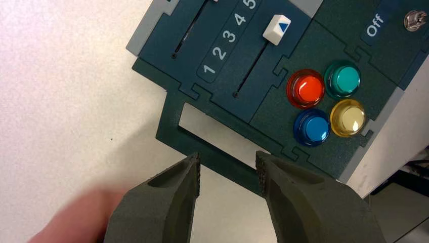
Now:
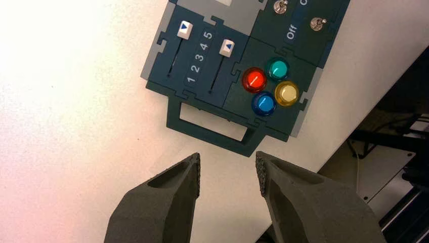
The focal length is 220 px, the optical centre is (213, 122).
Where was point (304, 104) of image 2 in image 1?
[367, 138]
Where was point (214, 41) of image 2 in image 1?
[258, 15]
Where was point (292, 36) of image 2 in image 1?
[373, 33]
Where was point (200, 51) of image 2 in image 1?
[233, 26]
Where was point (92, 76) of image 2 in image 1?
[55, 34]
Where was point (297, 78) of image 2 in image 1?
[366, 97]
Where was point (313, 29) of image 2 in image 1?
[406, 28]
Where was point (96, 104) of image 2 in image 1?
[56, 77]
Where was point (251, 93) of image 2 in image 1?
[296, 108]
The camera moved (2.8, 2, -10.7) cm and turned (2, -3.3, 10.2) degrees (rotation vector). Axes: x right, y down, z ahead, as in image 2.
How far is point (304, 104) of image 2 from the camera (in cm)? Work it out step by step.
In image 1: (367, 138)
Lens distortion: small
Corrected for the turn = (367, 138) rotated by (-2, 3.3, -10.2) degrees = (388, 117)
Parallax in x = 388 - 304 = 84 px
Pixels from centre = 388 - 213 = 175 px
Depth = (focal length * move right - pixels from centre * move ahead) / parallax = (220 * 2.8 - 175 * (-10.7)) / 84 = (616 - (-1872.5)) / 84 = 2488.5 / 84 = 29.6 cm
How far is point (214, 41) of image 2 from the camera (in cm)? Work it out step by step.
In image 1: (258, 15)
Lens distortion: small
Corrected for the turn = (258, 15) rotated by (-2, 3.3, -10.2) degrees = (251, 16)
Parallax in x = 251 - 214 = 37 px
Pixels from centre = 251 - 213 = 38 px
Depth = (focal length * move right - pixels from centre * move ahead) / parallax = (220 * 2.8 - 38 * (-10.7)) / 37 = (616 - (-406.6)) / 37 = 1022.6 / 37 = 27.6 cm
